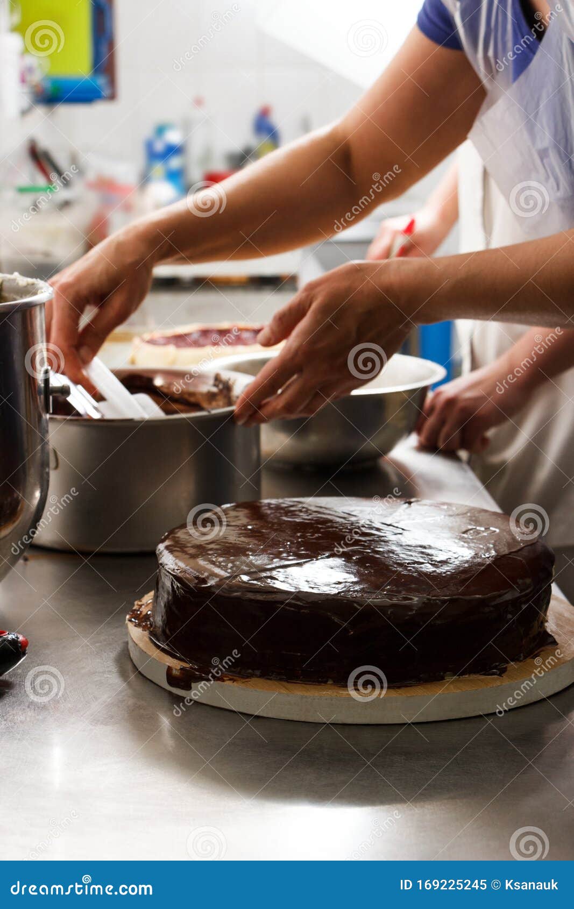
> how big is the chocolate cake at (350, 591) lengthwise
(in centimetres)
24.4 cm.
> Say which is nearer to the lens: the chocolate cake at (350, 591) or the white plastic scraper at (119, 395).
The chocolate cake is closer.
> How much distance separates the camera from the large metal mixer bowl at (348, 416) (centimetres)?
Looks like 120.1 cm.
